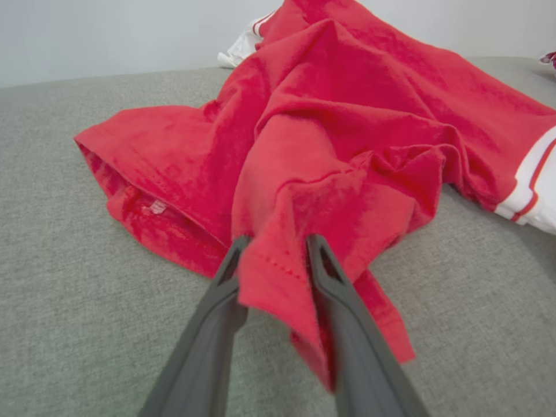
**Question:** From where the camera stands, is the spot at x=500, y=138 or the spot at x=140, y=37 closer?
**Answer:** The spot at x=500, y=138

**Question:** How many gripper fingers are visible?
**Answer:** Two fingers

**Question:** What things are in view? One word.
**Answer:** Cloth

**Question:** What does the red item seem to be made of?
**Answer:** It seems to be made of soft woven fabric.

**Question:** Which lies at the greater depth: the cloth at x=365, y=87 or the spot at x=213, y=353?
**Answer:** The cloth at x=365, y=87

